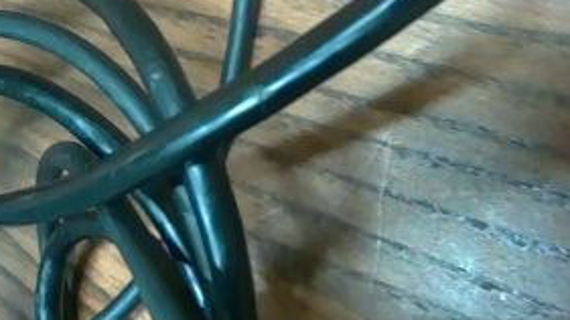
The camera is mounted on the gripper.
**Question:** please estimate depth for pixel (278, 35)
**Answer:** approx. 11.0 centimeters

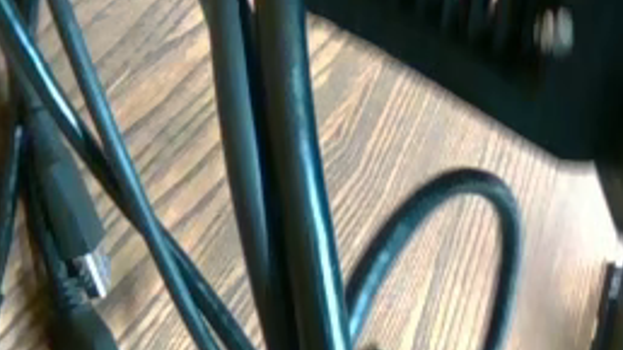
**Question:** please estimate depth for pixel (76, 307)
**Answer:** approx. 19.7 centimeters

